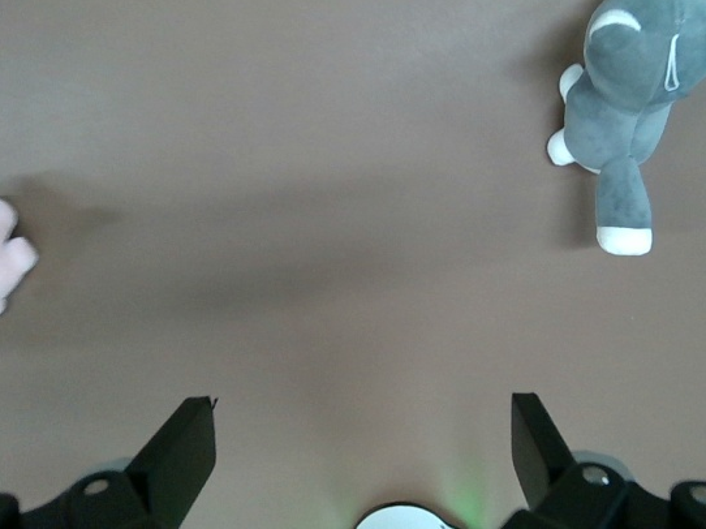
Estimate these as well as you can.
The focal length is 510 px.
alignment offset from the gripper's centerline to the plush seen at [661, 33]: Right 23.4 centimetres, then up 18.3 centimetres.
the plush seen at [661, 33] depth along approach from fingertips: 27.4 centimetres.
